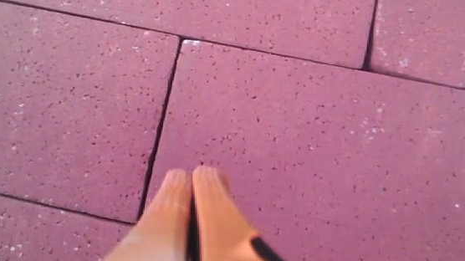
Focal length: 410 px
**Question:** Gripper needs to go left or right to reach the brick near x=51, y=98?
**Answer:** left

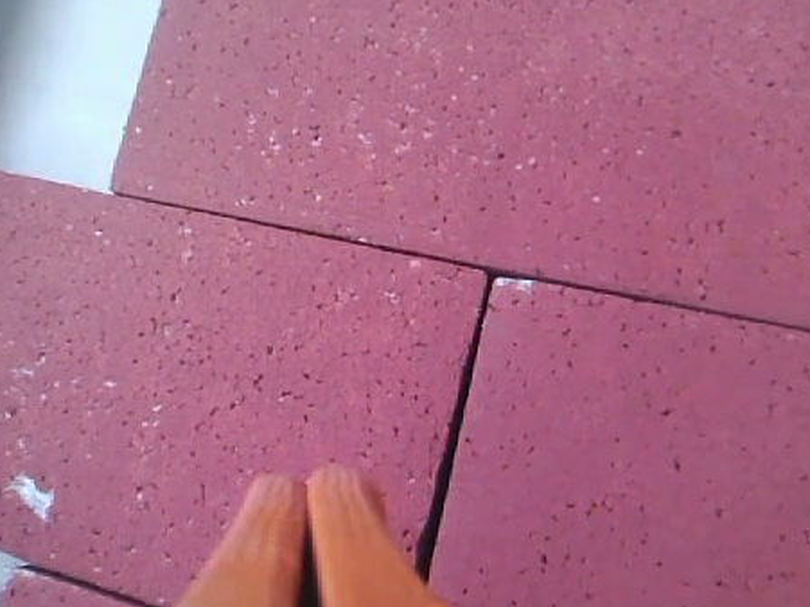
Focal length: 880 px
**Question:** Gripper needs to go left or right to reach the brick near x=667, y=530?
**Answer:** right

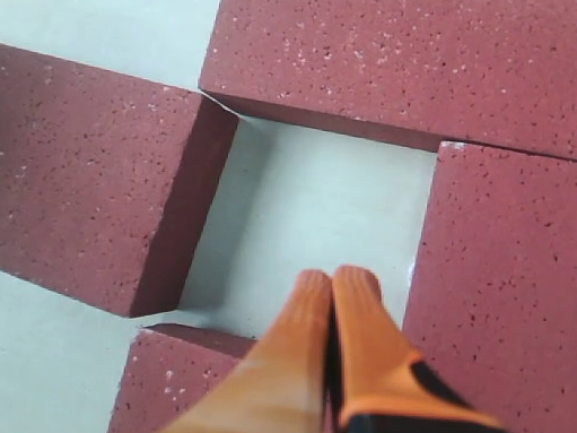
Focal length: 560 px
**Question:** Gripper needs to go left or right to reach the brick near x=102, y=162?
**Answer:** left

